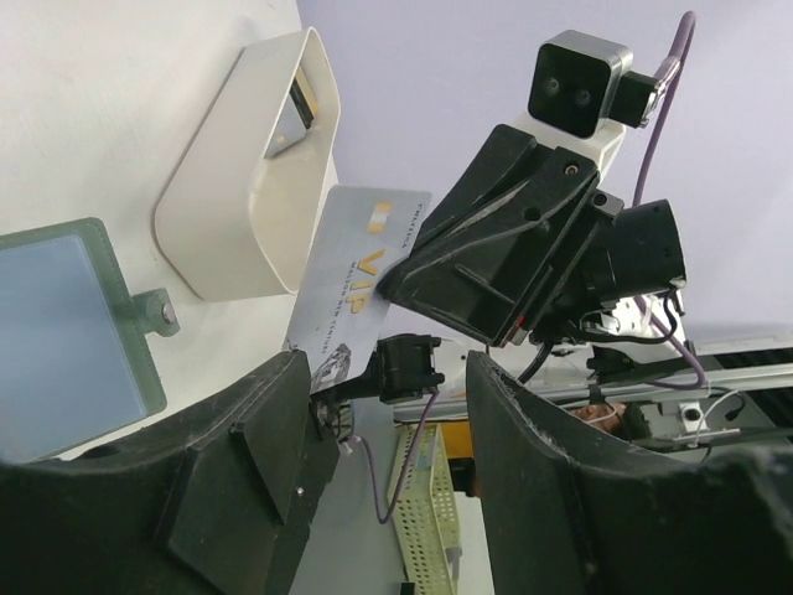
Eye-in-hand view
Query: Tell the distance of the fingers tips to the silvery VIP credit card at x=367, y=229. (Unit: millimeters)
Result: 44 mm in a straight line.
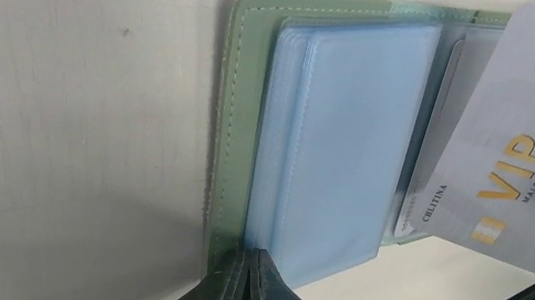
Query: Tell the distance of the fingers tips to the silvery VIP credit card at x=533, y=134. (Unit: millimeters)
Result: 103 mm in a straight line.
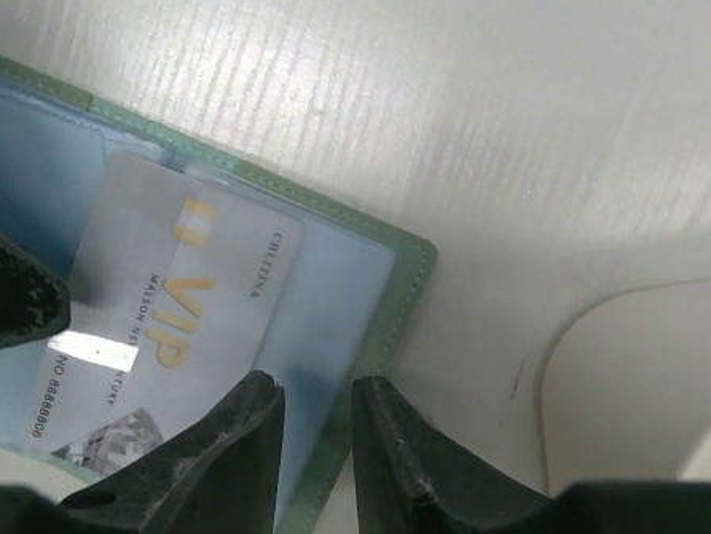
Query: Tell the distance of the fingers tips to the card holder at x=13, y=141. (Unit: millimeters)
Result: 103 mm in a straight line.
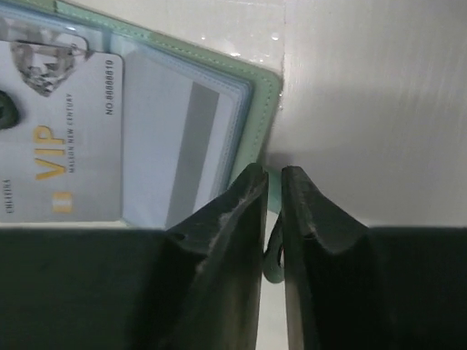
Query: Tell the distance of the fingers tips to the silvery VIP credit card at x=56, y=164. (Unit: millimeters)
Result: 113 mm in a straight line.
